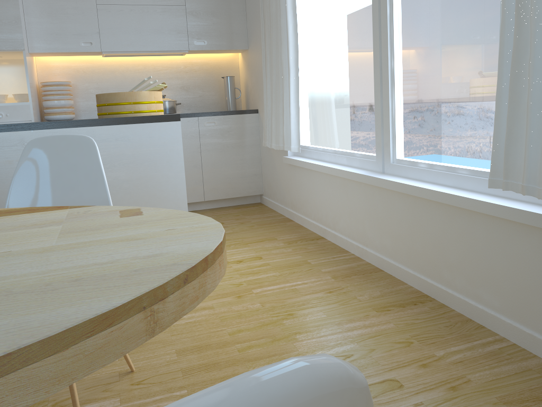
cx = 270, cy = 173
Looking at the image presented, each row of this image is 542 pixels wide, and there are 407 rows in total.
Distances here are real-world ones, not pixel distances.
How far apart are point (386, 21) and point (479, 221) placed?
1199 mm

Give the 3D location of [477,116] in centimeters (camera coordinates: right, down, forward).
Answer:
(89, -25, 202)

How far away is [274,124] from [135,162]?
151cm

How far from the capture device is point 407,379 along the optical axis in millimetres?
1617

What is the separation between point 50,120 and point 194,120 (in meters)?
1.32

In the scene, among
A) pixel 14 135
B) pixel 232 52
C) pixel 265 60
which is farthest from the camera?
pixel 232 52

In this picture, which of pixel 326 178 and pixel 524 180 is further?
pixel 326 178

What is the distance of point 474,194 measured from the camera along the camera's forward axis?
77.9 inches

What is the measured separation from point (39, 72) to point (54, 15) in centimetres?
63

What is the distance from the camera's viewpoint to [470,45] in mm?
2015

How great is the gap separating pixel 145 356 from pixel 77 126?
4.05ft

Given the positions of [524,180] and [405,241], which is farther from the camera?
[405,241]

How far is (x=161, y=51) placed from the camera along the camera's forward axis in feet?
14.7

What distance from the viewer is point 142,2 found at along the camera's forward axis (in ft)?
14.3

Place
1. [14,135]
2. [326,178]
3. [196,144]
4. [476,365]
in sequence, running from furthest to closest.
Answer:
[196,144], [326,178], [14,135], [476,365]

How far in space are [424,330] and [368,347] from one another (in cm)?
28

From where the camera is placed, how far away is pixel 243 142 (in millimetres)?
4603

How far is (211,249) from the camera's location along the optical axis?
0.77 metres

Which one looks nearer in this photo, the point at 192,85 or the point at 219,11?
the point at 219,11

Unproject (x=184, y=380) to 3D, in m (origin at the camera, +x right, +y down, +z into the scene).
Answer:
(-0.31, 0.74, 1.69)

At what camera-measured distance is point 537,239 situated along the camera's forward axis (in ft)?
5.50

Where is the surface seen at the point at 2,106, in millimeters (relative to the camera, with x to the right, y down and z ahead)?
(-2240, -564, 3907)

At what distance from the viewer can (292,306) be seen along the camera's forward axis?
7.44 ft
